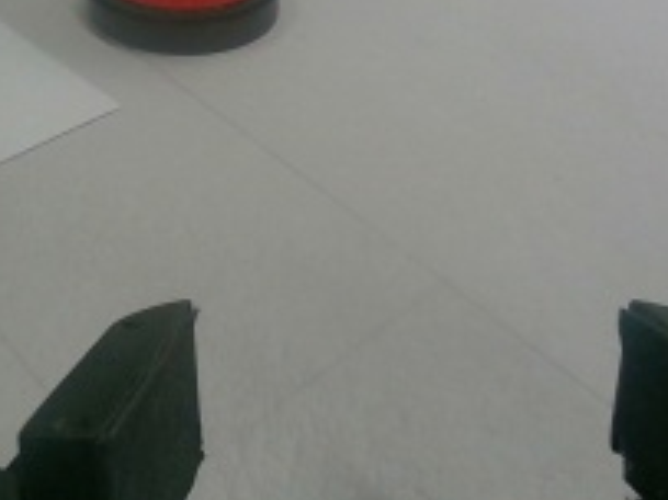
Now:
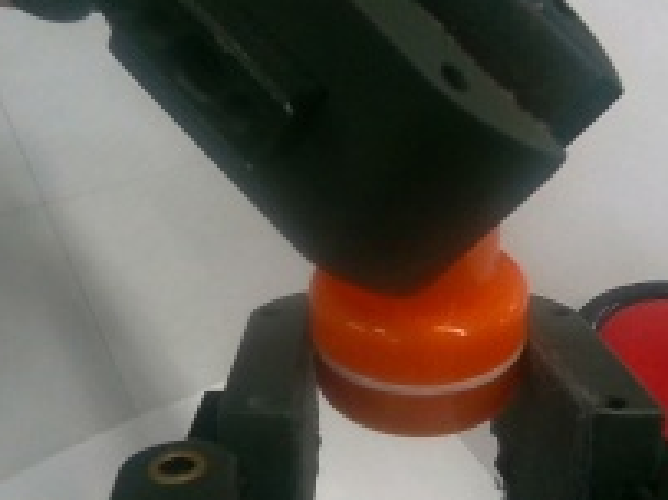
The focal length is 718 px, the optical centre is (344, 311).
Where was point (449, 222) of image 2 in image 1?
moved
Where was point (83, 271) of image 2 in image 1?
out of view
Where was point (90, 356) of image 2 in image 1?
out of view
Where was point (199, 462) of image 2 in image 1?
on the gripper
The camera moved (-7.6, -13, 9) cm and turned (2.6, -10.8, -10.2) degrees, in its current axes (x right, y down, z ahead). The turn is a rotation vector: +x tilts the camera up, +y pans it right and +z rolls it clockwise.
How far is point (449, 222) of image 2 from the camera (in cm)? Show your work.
In image 1: it moved, so can't triangulate
Estimated depth ≈ 7.5 cm
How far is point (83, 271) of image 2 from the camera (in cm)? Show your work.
In image 1: out of view, so can't triangulate
Estimated depth ≈ 20.1 cm
